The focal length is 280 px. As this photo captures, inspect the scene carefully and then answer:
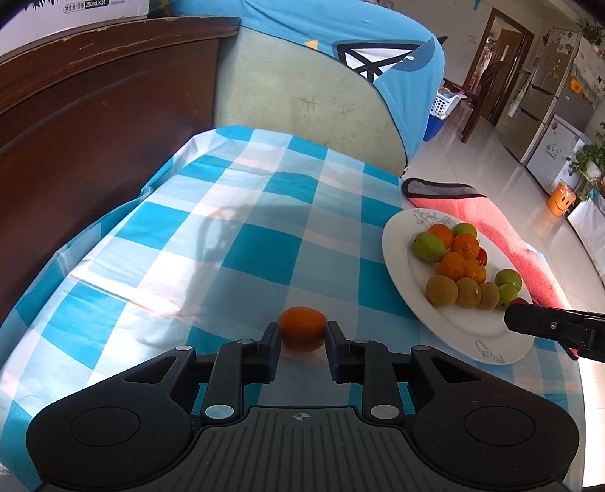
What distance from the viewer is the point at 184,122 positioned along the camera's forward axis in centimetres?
30.6

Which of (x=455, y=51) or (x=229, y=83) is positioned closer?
(x=229, y=83)

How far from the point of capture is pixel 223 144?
0.362 meters

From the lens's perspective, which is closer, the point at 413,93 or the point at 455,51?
the point at 413,93

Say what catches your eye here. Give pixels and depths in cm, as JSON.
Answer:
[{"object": "tangerine", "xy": [302, 327], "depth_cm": 14.6}, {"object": "checked tablecloth", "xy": [212, 242], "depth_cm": 23.4}]

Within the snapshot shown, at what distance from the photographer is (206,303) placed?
0.193 meters

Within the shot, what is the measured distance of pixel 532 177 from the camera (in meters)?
2.067

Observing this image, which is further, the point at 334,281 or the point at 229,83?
the point at 229,83

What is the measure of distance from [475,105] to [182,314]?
250.2cm

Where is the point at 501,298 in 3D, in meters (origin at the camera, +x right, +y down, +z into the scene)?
(0.198, 0.036, 0.231)

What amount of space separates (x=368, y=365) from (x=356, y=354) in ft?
0.057

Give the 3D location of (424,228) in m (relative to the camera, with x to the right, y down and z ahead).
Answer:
(0.138, -0.038, 0.300)

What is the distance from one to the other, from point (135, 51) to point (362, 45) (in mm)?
270

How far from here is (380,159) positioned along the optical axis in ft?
1.289

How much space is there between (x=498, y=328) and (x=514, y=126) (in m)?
3.524

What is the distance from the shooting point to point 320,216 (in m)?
0.289

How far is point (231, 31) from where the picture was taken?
0.278m

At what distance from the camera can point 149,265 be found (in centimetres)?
20.4
